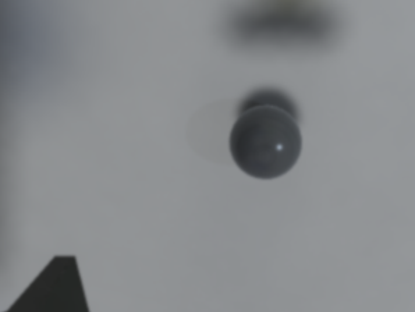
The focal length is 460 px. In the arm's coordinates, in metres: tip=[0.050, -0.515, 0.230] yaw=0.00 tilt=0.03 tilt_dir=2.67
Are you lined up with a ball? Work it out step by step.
Ball: at (265, 142)
Where the gripper would land: (279, 77)
Offset right in the image ≈ -0.010 m
Offset up in the image ≈ -0.034 m
Image right, in the arm's axes = (cos(yaw), sin(yaw)) = (cos(0.00), sin(0.00)) = (1.000, 0.000)
Image up, in the arm's axes = (-sin(yaw), cos(yaw)) = (0.000, 1.000)
Move = offset right × image right + offset up × image up = -0.010 × (1.000, 0.000) + (-0.034) × (0.000, 1.000) = (-0.010, -0.034) m
Goal = tip + move = (0.050, -0.515) + (-0.010, -0.034) = (0.040, -0.549) m
Length of the move = √((-0.010)² + (-0.034)²) = 0.035 m
Lined up (within 0.02 m)? 0.035 ≥ 0.02, so no
